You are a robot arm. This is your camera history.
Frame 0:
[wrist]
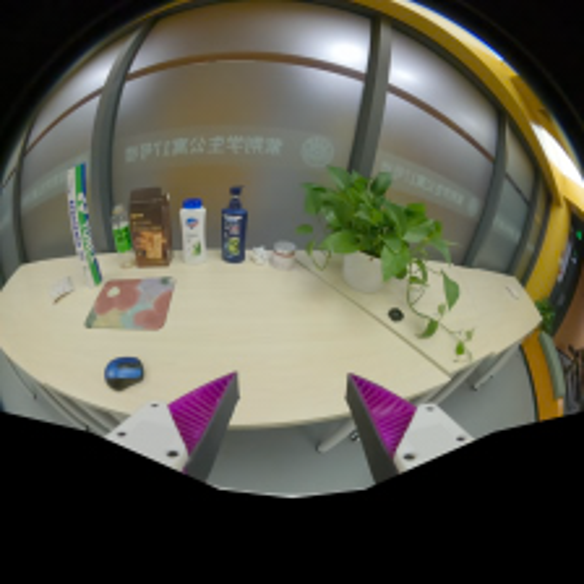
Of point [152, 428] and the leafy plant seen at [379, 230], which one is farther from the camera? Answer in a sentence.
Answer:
I think the leafy plant seen at [379, 230].
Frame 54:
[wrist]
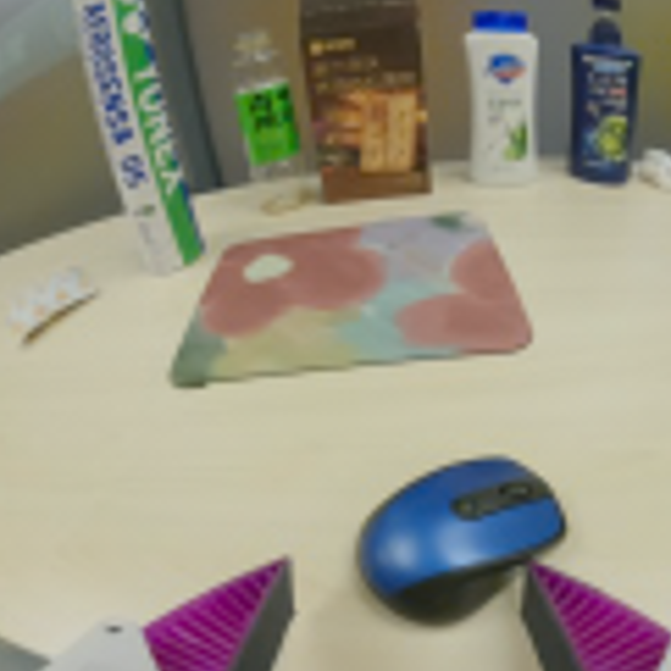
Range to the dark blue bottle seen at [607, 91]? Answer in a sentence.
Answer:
Its depth is about 417 mm.
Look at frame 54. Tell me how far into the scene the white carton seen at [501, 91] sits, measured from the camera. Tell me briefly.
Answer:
About 438 mm.
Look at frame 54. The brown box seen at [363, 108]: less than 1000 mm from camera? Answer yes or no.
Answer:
yes
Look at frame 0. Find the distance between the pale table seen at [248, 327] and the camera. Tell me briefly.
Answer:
Depth: 505 mm.
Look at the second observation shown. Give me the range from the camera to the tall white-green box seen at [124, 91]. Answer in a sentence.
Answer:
I'd estimate 359 mm.
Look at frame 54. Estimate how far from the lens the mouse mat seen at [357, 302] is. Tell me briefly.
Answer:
Maybe 364 mm.
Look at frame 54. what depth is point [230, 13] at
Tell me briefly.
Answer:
Maybe 578 mm.
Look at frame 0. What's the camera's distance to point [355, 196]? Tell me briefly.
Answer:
Roughly 510 mm.
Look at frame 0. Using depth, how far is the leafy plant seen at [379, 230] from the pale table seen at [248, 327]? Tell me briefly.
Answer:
Straight line: 401 mm.
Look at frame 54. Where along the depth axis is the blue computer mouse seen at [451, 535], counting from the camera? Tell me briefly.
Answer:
Approximately 172 mm.
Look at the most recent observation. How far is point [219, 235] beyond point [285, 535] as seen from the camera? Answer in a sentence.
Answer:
The gap is 299 mm.
